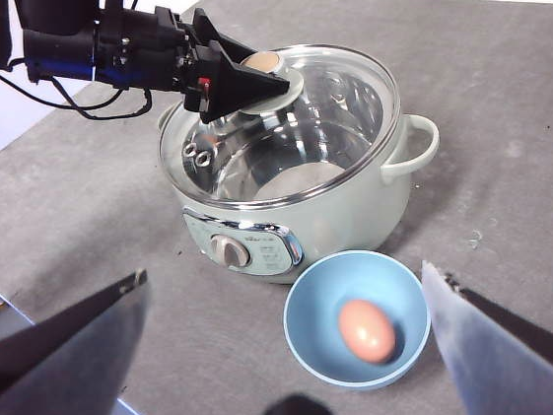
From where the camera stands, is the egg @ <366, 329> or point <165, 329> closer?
The egg @ <366, 329>.
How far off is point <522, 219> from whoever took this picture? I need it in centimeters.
~44.0 cm.
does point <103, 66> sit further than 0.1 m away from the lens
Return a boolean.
True
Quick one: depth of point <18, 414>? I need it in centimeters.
~7.7 cm.
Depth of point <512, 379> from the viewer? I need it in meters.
~0.092 m.
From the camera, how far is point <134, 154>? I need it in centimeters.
~69.0 cm.
